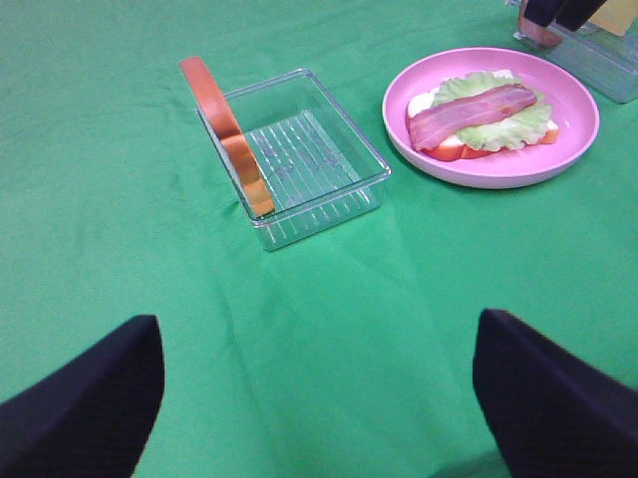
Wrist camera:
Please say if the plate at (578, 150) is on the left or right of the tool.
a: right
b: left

a

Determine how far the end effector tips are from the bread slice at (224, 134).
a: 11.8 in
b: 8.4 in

a

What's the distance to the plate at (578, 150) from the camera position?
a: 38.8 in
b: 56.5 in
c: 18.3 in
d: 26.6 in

c

